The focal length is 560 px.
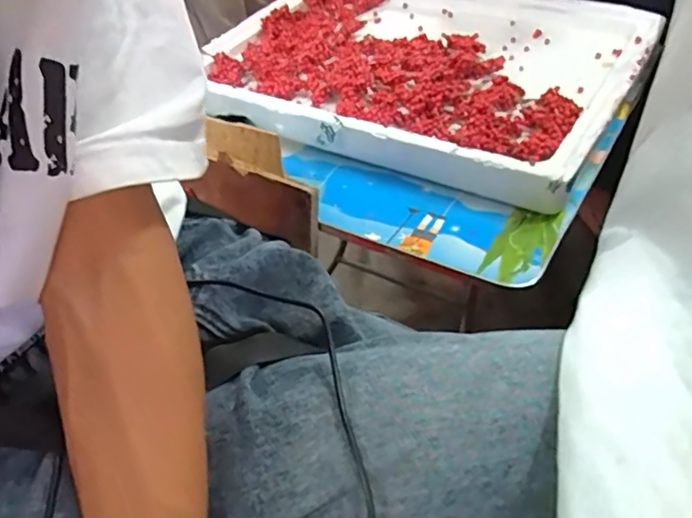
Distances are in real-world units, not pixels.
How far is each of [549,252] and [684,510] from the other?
41.7 cm

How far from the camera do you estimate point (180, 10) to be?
30.5 centimetres

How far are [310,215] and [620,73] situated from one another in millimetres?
463

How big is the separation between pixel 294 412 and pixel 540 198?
404mm

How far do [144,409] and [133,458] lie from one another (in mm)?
23

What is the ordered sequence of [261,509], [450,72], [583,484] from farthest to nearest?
[450,72]
[261,509]
[583,484]

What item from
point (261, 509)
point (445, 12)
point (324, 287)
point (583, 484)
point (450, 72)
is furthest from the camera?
point (445, 12)

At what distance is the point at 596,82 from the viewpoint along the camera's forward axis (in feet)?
2.50

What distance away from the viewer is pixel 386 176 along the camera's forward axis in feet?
2.29

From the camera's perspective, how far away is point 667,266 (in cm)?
33.1

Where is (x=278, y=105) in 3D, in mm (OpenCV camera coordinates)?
(-92, -207, 761)

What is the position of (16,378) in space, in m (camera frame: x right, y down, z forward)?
(-0.197, 0.072, 0.334)

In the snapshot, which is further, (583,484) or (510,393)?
(510,393)

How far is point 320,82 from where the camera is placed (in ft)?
2.64

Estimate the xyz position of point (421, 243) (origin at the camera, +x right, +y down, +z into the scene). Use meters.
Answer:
(0.081, -0.017, 0.604)

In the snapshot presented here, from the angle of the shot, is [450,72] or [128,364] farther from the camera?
[450,72]

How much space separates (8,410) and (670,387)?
1.111 feet

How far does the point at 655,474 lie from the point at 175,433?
0.21m

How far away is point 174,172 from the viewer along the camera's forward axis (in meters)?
0.28

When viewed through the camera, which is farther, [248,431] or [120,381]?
[248,431]

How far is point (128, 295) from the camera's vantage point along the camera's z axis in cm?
27.2

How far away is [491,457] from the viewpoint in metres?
0.28

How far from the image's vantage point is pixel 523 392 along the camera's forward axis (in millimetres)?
298
